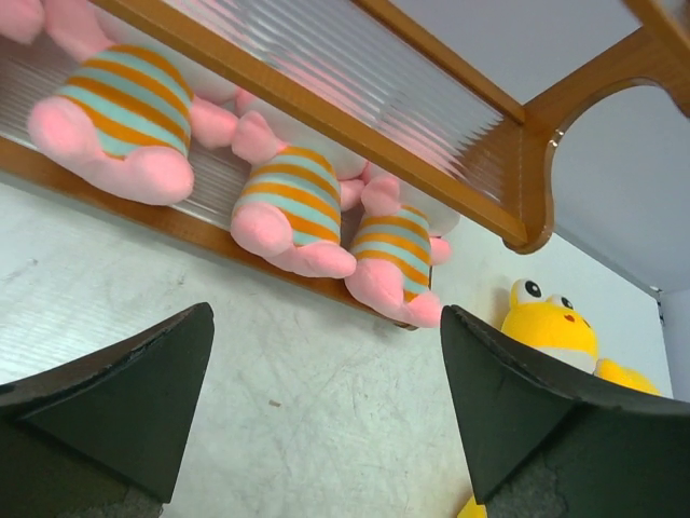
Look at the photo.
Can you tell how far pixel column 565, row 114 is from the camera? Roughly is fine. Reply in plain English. Roughly 13 inches from the viewpoint.
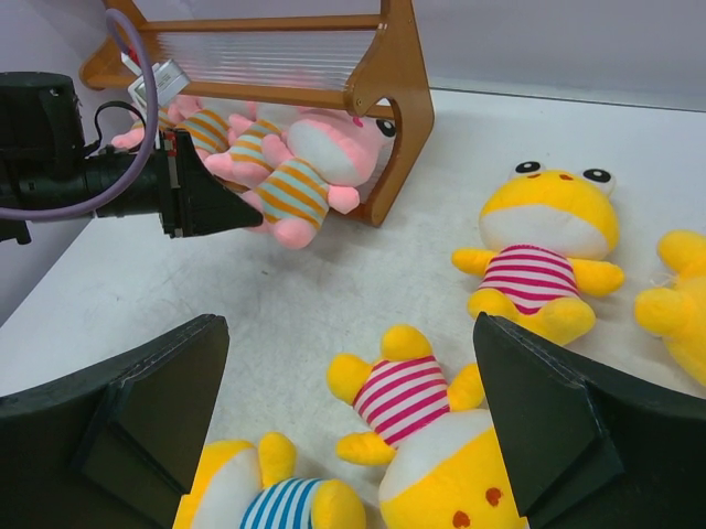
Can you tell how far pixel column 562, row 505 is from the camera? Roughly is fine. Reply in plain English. Roughly 4 inches from the viewpoint.
